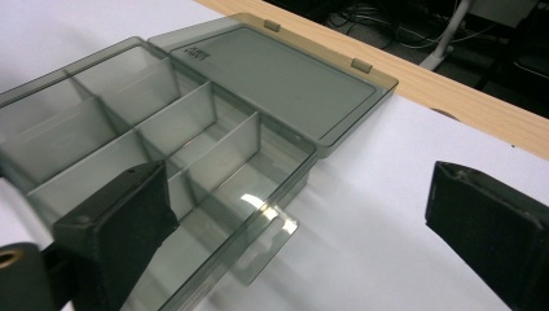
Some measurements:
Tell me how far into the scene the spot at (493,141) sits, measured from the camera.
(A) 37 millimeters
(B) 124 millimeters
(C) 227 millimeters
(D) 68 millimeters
C
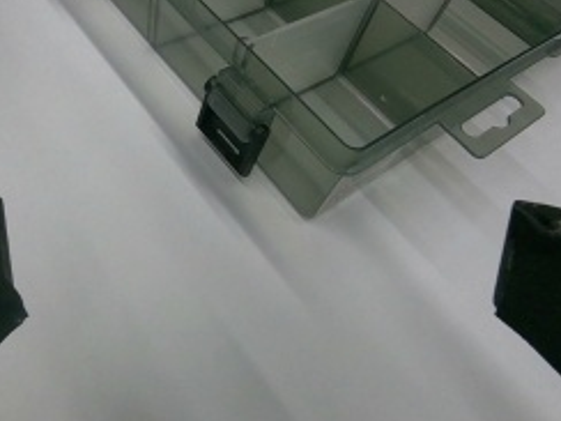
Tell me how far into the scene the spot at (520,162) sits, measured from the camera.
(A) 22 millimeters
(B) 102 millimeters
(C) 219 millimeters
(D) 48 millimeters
C
